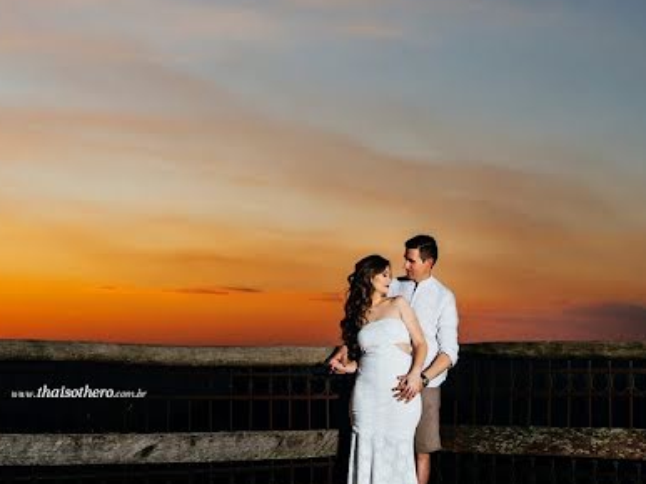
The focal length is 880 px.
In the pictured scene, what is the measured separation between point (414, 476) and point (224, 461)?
136cm

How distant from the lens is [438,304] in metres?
6.58

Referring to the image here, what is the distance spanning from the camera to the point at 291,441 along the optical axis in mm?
6574

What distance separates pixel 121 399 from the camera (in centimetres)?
626

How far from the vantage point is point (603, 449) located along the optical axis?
625cm

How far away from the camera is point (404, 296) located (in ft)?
21.7

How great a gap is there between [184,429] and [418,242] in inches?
85.6

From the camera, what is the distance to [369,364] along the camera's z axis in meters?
6.33

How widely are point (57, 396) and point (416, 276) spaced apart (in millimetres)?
2658

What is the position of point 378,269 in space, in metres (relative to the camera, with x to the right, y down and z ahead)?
(0.40, 0.20, 6.33)

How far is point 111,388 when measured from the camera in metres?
6.16

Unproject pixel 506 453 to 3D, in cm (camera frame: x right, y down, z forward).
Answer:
(135, 155, 651)

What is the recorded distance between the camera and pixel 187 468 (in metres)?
6.36

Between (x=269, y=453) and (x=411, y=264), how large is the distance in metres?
1.73

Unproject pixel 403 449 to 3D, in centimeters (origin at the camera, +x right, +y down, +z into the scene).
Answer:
(57, 146, 623)

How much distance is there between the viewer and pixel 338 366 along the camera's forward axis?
6.42 m
